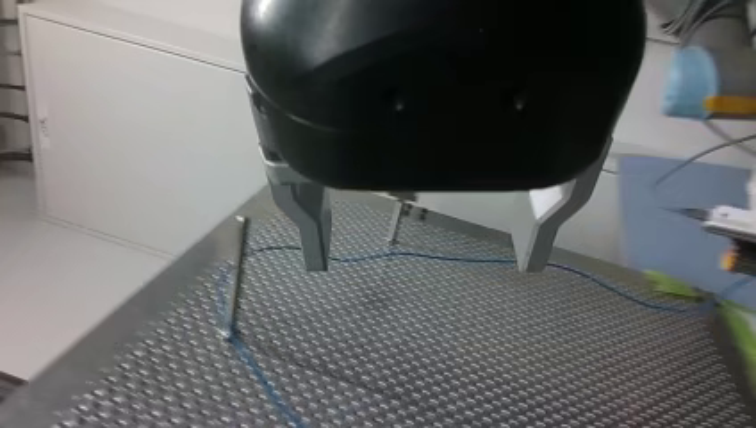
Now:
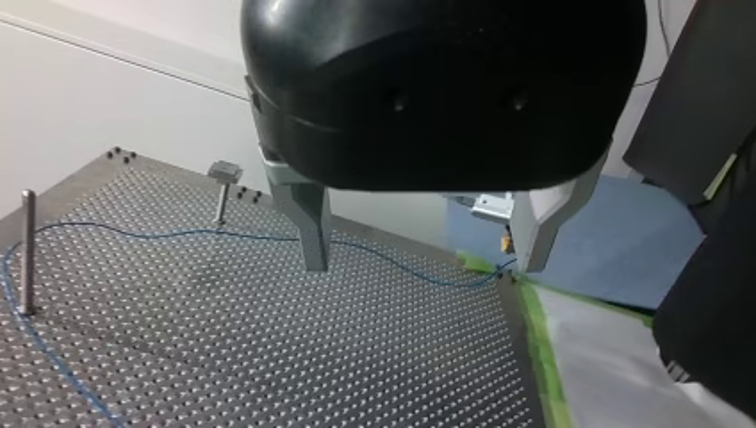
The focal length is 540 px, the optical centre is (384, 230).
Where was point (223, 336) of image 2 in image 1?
[416, 365]
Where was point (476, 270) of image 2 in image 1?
[672, 293]
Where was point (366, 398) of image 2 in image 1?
out of view
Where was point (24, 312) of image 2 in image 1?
[228, 337]
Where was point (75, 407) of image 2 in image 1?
out of view
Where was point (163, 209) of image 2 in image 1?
[337, 229]
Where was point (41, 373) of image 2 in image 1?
[250, 403]
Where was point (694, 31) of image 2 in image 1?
out of view
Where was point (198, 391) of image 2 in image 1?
[401, 427]
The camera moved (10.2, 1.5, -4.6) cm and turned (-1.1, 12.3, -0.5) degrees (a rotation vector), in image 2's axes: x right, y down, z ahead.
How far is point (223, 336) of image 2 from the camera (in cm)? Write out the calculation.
In image 1: (416, 365)
Lens distortion: small
Without the rotation = (416, 365) rotated by (1.1, -12.3, 0.5) degrees = (298, 355)
Disparity in x = 298 - 223 = 75 px
Pixels from centre = 298 - 384 = -86 px
Depth = (focal length × move right - pixels from centre × move ahead) / disparity = (540 × 10.2 - (-86) × (-4.6)) / 75 = (5508 - 395.6) / 75 = 5112.4 / 75 = 68.2 cm
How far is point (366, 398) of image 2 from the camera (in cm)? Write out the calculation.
In image 1: out of view, so can't triangulate
Estimated depth ≈ 66.9 cm
